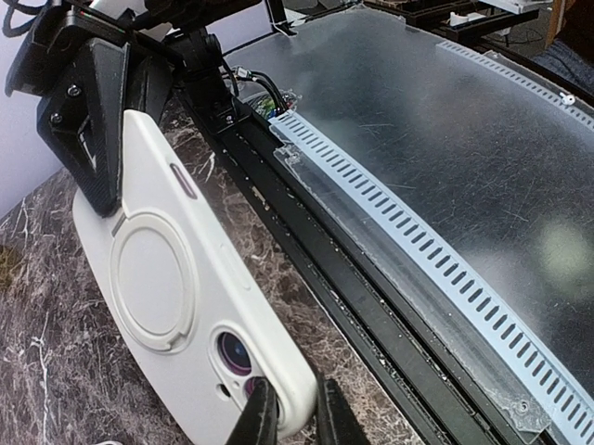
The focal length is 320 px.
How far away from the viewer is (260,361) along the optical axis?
8.9 centimetres

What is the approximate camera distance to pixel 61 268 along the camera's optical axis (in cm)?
36.9

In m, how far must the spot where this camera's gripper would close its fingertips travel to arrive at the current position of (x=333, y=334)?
0.166

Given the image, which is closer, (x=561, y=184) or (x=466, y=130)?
(x=561, y=184)

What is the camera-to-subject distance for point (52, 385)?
26.5 cm

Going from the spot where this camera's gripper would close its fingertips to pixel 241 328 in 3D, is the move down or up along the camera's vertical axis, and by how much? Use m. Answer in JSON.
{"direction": "up", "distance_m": 0.022}

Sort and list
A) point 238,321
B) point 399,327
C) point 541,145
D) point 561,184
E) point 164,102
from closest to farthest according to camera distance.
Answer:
point 238,321, point 164,102, point 399,327, point 561,184, point 541,145

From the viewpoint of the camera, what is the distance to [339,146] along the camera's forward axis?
377 millimetres

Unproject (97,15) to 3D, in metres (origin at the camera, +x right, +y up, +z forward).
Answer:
(-0.096, 0.104, 0.115)

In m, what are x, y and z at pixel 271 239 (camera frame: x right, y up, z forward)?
(-0.018, -0.016, 0.321)

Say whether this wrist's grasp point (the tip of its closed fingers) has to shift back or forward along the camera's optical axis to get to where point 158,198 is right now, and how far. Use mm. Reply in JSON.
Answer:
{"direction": "forward", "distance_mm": 20}

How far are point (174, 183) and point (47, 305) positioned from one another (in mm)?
385

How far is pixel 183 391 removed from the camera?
111mm

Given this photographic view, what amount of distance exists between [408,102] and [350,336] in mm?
328

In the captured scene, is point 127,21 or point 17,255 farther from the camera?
point 17,255

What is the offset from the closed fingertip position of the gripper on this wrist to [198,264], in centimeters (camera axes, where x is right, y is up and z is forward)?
(-3.3, 4.0, 1.1)

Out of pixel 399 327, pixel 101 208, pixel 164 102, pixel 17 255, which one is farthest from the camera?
pixel 17 255

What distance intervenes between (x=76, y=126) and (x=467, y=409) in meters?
0.316

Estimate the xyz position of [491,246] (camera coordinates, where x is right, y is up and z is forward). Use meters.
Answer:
(0.190, -0.021, 0.258)

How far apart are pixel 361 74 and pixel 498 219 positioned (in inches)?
12.76

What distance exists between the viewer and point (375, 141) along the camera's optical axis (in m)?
0.370

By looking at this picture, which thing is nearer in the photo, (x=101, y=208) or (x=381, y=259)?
(x=101, y=208)

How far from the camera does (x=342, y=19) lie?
0.648 m

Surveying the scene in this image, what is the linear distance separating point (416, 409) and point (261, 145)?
13.75 inches

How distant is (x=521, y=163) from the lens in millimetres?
302

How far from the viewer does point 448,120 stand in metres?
0.368

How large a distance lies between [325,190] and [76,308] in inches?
13.06
